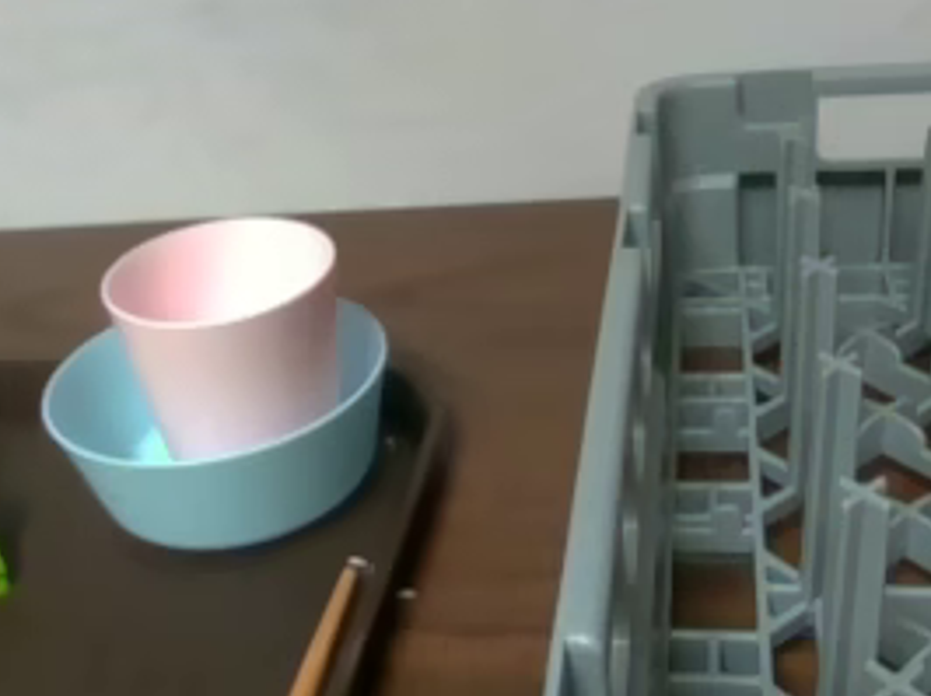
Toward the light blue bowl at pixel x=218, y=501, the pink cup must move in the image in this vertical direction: down.
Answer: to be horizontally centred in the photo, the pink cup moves right.
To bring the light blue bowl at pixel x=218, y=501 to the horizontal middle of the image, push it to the right.
